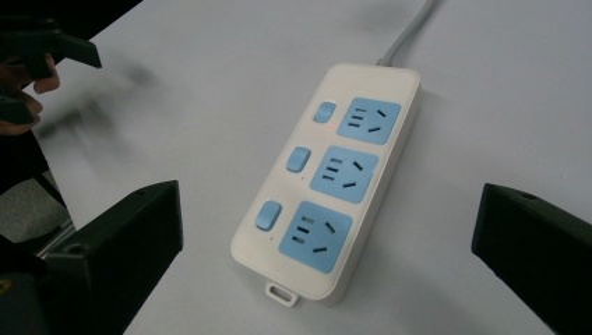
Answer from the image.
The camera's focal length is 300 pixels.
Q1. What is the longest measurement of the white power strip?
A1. close to 17.6 cm

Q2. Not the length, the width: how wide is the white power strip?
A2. 7.3 cm wide.

